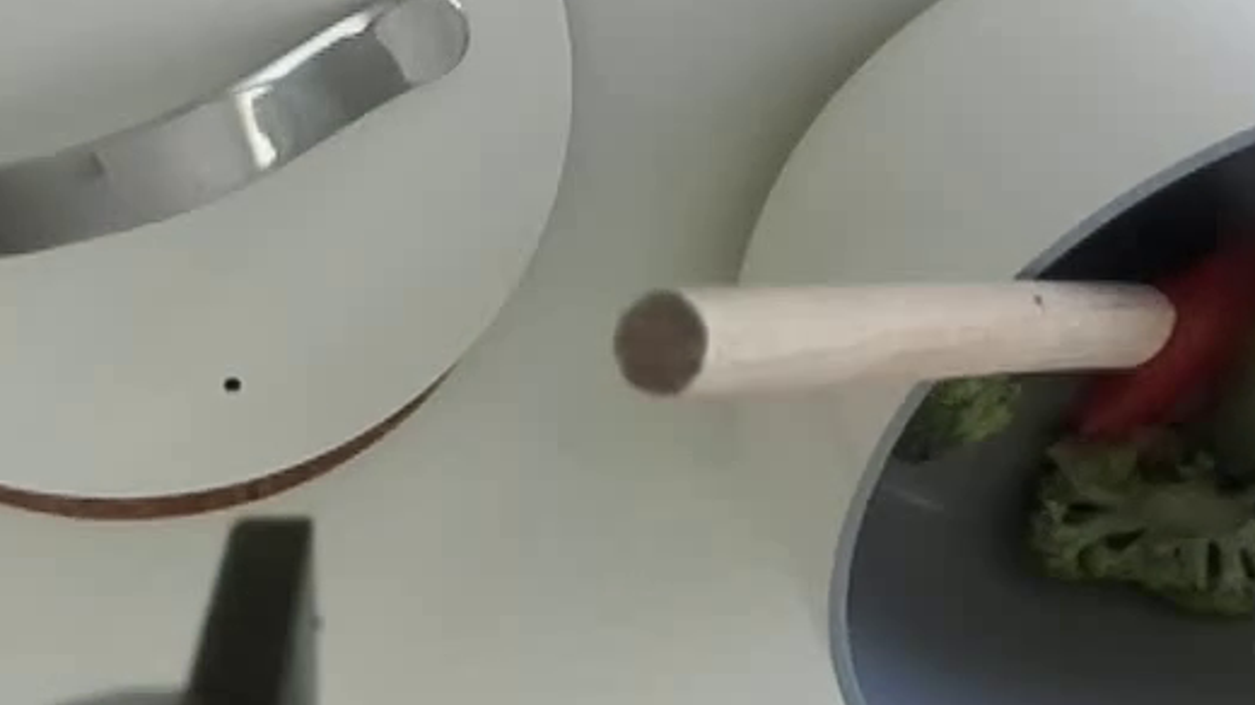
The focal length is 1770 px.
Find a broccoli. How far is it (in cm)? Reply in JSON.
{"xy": [1145, 525], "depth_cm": 46.5}
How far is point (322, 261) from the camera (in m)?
0.419
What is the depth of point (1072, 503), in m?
0.483
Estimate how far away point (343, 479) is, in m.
0.474
